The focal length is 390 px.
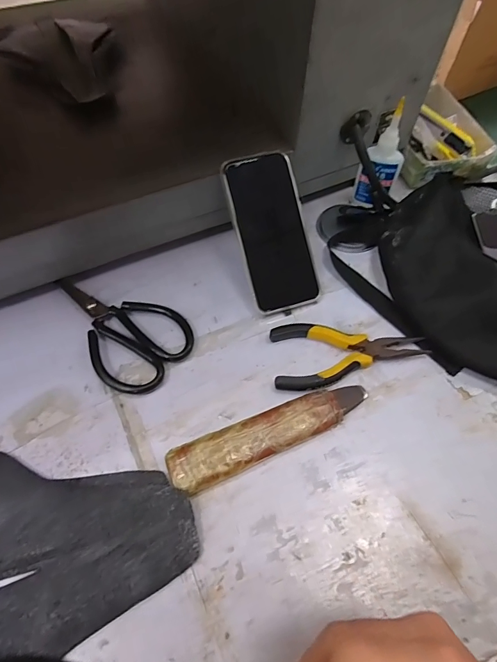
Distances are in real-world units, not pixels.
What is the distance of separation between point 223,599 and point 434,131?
0.62 m

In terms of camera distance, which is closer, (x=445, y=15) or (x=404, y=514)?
(x=404, y=514)

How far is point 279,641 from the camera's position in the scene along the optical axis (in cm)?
28.1

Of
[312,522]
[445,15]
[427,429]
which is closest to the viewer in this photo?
[312,522]

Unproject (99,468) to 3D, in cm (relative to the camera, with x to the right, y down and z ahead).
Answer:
(-13.0, 12.0, 34.1)

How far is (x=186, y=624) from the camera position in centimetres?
28.5

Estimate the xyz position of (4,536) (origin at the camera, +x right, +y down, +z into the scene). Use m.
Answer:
(-0.188, 0.158, 0.301)

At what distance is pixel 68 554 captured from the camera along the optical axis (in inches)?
11.83

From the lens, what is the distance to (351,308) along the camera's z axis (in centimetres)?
43.3

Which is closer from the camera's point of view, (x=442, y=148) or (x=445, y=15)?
(x=445, y=15)

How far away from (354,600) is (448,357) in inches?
9.32

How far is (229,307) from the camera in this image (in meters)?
0.43

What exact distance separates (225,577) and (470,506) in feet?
0.69

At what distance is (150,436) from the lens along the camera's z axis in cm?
35.6

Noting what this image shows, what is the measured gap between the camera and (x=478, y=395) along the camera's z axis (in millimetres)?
379

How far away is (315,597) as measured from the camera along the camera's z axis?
295mm

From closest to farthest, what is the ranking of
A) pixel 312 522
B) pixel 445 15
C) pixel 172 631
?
pixel 172 631, pixel 312 522, pixel 445 15

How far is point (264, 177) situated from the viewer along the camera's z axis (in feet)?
1.36

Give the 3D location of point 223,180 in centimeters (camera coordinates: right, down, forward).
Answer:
(-2.6, -15.6, 40.5)

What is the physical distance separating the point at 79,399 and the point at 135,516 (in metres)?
0.13

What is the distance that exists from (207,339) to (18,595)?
25.6 centimetres

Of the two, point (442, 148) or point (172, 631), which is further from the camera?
point (442, 148)

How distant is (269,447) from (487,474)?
193 millimetres
